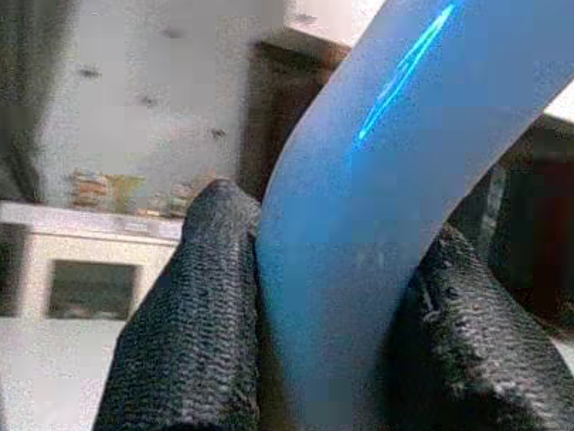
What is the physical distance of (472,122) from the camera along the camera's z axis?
0.065m

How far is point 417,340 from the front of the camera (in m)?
0.066

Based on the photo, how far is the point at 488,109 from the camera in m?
0.065

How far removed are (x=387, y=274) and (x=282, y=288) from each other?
1.3 centimetres

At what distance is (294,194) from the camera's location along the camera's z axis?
70mm

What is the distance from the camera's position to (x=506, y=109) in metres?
0.066

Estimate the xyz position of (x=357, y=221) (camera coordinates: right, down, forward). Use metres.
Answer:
(0.008, 0.001, 0.067)

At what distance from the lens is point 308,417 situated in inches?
2.99

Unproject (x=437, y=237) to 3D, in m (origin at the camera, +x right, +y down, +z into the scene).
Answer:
(0.018, 0.003, 0.073)

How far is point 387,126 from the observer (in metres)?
0.065

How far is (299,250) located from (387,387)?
0.069 ft

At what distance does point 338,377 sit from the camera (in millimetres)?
73

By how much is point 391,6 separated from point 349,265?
32 millimetres

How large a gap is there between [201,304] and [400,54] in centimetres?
3.5

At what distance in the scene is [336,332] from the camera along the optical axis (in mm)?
71

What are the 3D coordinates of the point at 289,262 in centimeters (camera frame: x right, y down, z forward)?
(0.0, 0.6, 7.0)
